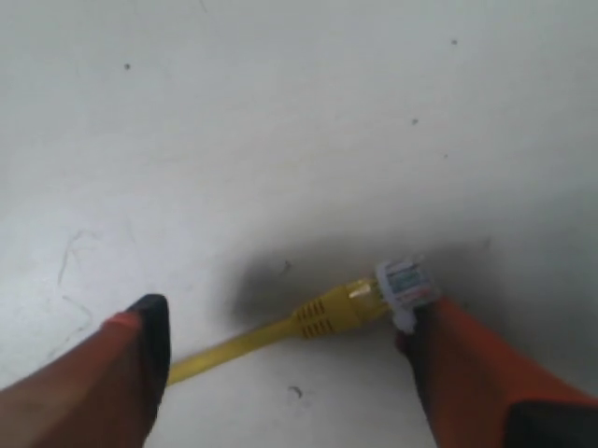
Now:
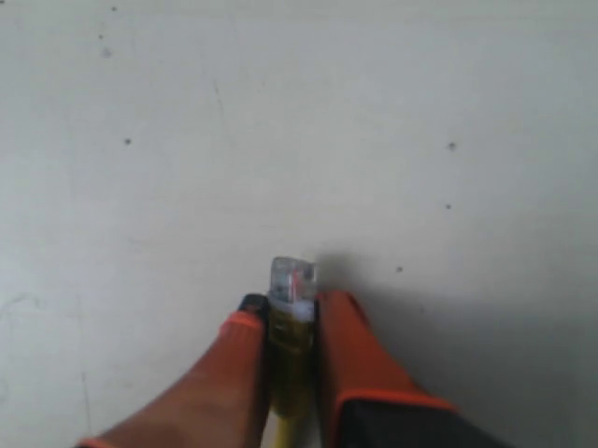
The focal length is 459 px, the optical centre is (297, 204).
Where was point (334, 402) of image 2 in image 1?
on the gripper
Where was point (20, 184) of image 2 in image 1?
[46, 133]
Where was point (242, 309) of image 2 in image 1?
on the gripper
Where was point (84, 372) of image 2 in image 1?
[150, 286]
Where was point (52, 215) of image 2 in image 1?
[82, 154]
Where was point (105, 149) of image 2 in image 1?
[109, 80]
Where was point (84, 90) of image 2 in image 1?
[74, 27]
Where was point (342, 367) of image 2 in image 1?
on the gripper
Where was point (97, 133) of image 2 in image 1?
[98, 65]
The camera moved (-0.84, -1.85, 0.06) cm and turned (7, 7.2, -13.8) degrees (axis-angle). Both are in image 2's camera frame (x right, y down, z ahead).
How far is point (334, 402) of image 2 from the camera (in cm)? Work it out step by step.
Match in image 1: it moves with the camera, so can't triangulate
Depth by eye ~ 8.6 cm
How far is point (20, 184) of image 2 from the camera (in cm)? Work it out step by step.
Match in image 1: (46, 133)
Lens distortion: small
With the camera's turn undone = (46, 133) rotated by (-7, -7.2, 13.8) degrees = (-9, 118)
Disparity in y = 118 - 184 = -66 px
Pixels from centre = 118 - 204 = -86 px
Depth = (focal length * move down - pixels from centre * move ahead) / disparity = (459 * (-1.85) - (-86) * 0.06) / (-66) = (-849.15 - (-5.16)) / (-66) = -843.99 / (-66) = 12.8 cm
